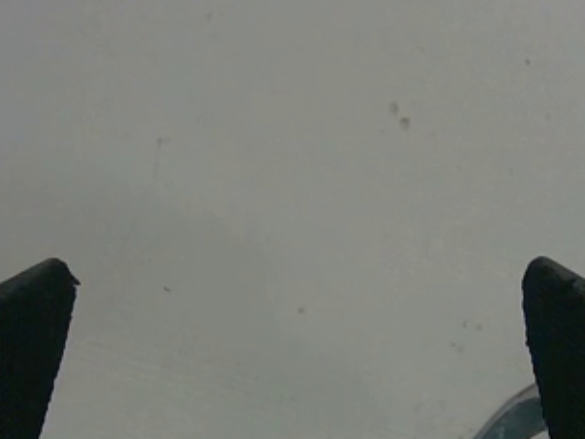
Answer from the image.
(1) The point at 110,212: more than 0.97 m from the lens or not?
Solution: no
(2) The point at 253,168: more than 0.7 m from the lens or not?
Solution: no
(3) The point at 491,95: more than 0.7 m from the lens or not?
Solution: no
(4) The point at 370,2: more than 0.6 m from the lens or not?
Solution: no
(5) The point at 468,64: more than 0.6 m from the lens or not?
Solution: no
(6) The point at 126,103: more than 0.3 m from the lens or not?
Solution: yes
